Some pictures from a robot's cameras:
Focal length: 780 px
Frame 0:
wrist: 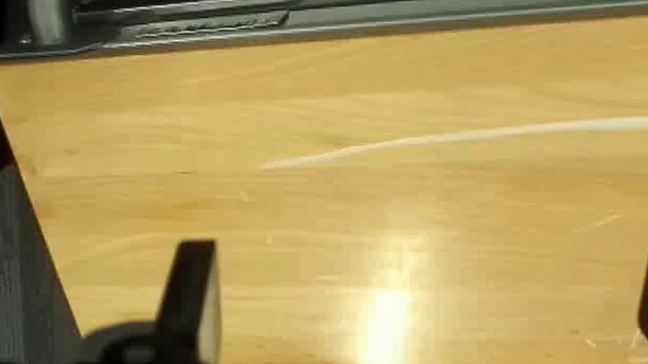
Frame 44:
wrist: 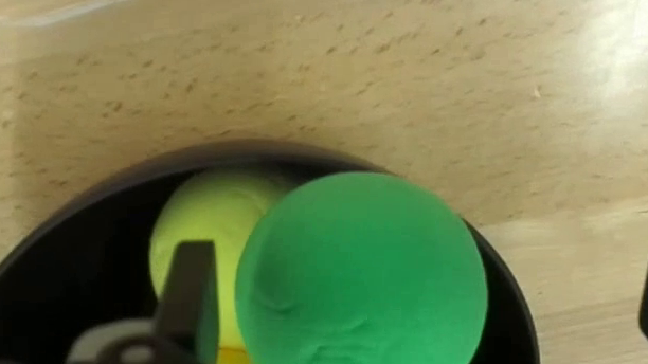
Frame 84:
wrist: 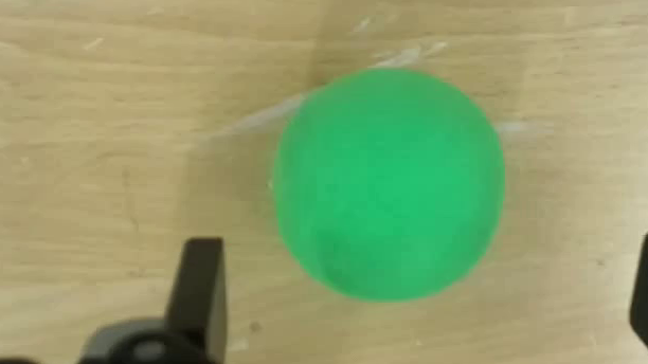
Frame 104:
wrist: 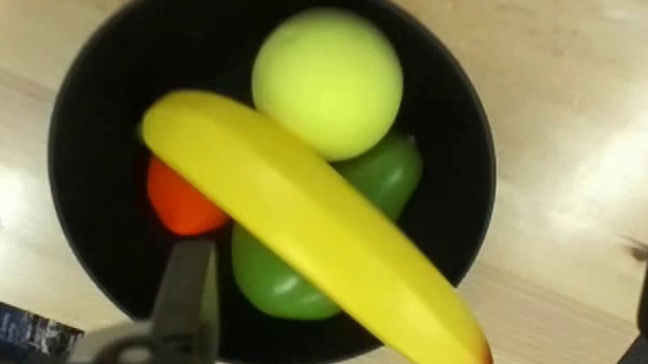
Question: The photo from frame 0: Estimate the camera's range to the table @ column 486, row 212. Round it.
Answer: 46 centimetres

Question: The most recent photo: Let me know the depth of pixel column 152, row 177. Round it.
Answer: 36 centimetres

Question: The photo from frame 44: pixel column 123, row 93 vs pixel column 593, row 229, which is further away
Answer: pixel column 593, row 229

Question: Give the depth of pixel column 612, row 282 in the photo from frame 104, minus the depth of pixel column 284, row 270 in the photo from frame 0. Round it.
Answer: -11 centimetres

